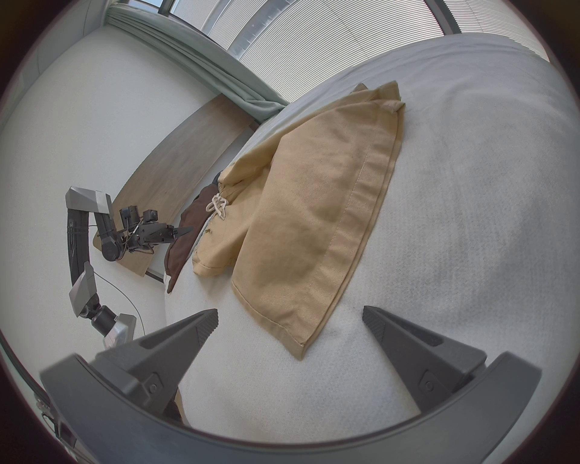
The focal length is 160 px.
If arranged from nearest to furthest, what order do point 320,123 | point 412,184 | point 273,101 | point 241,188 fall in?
point 412,184, point 320,123, point 241,188, point 273,101

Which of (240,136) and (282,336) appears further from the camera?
(240,136)

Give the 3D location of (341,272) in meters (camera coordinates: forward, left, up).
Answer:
(0.097, -0.034, -0.026)

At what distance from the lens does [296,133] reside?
5.91 inches

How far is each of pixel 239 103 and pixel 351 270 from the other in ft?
4.770

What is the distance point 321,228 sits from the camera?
0.376 ft

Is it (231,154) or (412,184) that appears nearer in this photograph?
(412,184)

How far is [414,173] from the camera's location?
0.298 feet

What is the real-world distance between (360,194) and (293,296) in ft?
0.304

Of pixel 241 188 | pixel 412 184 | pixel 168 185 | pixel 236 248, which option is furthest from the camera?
pixel 168 185

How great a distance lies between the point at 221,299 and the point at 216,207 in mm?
259

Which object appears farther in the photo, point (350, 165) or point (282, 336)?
point (350, 165)

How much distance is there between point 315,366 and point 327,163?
0.147 metres

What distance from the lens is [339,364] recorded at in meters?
0.067

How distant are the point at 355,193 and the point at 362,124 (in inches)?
3.21

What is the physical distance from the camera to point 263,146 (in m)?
0.229

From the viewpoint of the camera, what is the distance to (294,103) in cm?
82.8

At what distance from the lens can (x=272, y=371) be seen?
0.089m

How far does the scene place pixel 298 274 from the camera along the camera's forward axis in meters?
0.113

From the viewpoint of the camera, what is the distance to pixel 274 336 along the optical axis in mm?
105

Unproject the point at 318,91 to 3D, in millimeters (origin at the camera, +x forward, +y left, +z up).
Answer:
(580, -141, 673)

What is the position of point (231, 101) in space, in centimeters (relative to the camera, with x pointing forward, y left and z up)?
(106.6, 49.6, 113.6)
